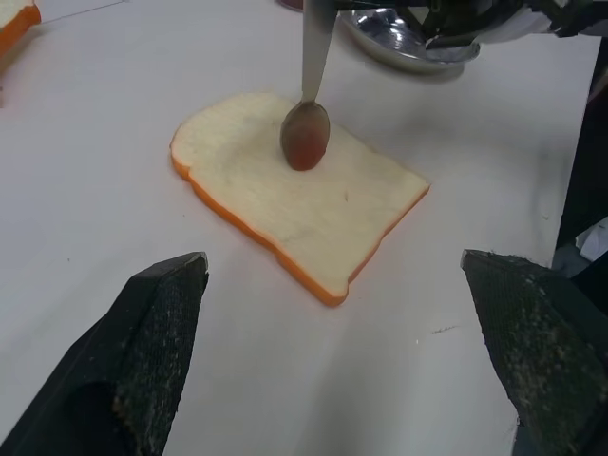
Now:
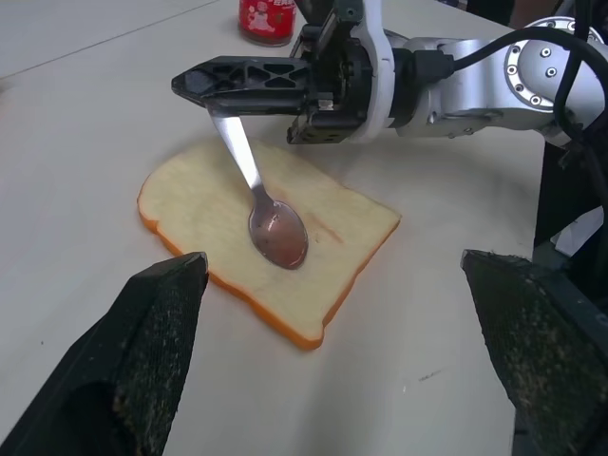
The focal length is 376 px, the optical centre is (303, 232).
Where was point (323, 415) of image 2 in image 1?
[342, 366]
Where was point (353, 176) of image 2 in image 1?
[385, 142]
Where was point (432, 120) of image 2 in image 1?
moved
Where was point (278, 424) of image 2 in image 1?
[298, 369]
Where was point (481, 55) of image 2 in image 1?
moved
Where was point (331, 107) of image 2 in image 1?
moved
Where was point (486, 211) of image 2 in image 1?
[518, 188]
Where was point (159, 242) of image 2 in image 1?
[189, 189]
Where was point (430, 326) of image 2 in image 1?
[454, 293]
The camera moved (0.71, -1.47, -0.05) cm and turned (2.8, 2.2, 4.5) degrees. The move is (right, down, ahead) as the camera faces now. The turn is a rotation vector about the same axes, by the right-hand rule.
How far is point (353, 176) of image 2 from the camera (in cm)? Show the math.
Match in image 1: (385, 142)
Lens distortion: small
Without the rotation = (385, 142) rotated by (-2.8, -2.2, -4.5) degrees = (363, 156)
Shift in y = 156 - 176 = -20 px
Pixels from centre = 156 - 232 = -76 px
Depth = (focal length · move down - pixels from centre · move ahead) / shift = (376 · (-1.47) - (-76) · (-0.05)) / (-20) = (-552.72 - 3.8) / (-20) = -556.52 / (-20) = 27.8 cm
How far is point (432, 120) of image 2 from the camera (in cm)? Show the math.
Match in image 1: it moved, so can't triangulate
Depth ≈ 22.3 cm
